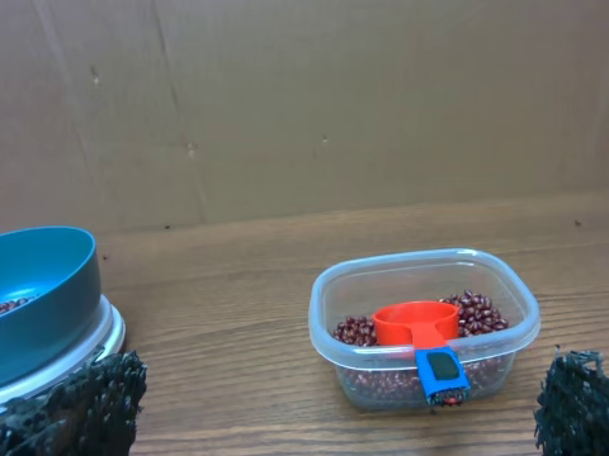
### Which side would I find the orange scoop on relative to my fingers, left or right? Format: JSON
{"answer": "right"}

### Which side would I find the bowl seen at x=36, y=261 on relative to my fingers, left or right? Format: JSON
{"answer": "left"}

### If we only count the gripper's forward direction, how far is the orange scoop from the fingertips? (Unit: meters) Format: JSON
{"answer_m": 0.145}

